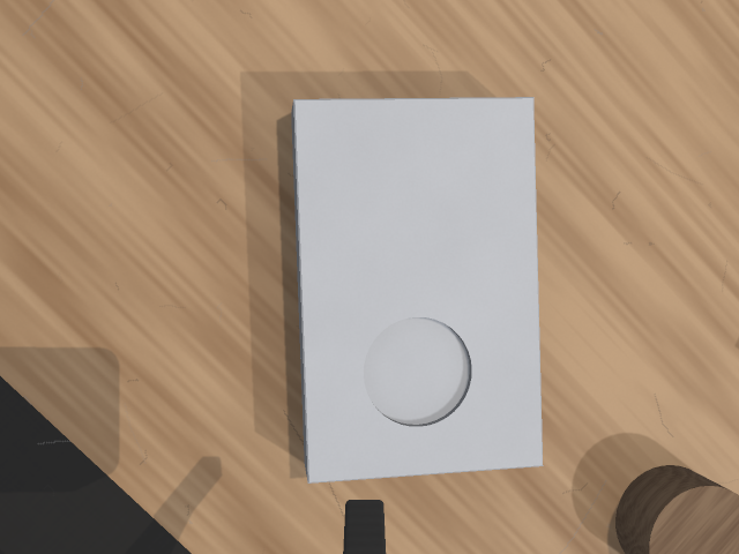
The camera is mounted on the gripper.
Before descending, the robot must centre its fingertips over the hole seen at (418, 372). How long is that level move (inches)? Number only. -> 2.9
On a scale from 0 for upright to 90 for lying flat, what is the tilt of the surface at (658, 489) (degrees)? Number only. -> 0
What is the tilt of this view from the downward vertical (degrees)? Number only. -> 8
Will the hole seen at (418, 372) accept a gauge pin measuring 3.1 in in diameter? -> no
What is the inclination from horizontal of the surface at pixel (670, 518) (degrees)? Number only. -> 0
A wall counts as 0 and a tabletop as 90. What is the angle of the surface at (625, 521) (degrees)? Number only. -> 0
